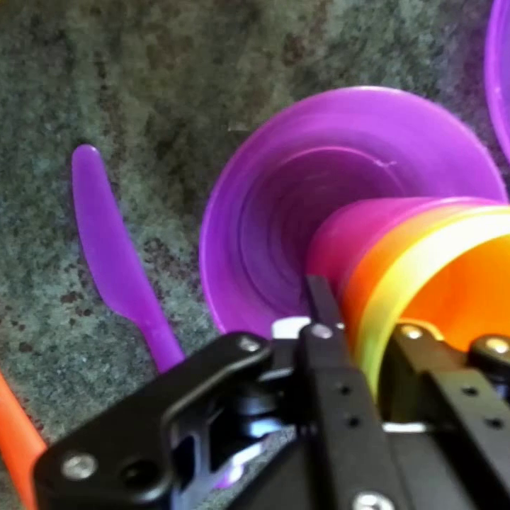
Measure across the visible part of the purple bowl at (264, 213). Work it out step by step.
Real size ≈ 11.1 cm
Edge pixels: (200, 264), (459, 120)
Size in the image = √((459 − 200)² + (264 − 120)²) = 296 px
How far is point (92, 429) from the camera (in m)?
0.09
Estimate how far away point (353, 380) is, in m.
0.10
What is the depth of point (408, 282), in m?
0.12
